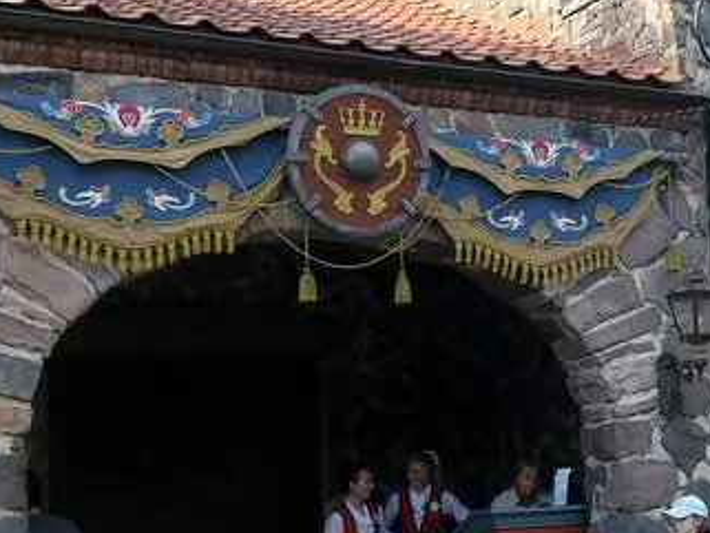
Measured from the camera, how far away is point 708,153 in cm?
822

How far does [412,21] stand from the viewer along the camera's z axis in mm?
9264

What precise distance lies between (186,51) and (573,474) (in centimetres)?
391

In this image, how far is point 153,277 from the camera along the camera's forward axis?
9.76 metres

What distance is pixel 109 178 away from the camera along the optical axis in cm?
665

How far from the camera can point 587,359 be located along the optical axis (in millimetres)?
7806

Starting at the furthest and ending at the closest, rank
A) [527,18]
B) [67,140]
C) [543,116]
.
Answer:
[527,18] > [543,116] > [67,140]

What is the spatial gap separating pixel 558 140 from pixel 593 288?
896 millimetres

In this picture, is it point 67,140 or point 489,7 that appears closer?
point 67,140

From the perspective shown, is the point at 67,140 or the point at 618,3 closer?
the point at 67,140

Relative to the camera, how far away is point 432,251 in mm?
7434

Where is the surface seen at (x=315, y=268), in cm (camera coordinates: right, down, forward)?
(-28, 2, 996)

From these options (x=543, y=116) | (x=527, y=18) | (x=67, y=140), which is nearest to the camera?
(x=67, y=140)

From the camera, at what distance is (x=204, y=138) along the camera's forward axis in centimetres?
680

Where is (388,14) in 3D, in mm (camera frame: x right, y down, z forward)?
(249, -1768, 9529)

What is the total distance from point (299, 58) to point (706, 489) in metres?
3.48

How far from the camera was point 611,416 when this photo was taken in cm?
779

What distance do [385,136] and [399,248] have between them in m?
0.60

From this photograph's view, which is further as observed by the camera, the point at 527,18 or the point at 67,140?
the point at 527,18

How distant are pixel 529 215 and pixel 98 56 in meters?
2.46

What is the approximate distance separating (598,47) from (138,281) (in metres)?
3.61

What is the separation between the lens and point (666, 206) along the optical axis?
8.07 m

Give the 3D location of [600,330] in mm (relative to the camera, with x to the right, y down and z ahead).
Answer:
(1450, 375, 7759)
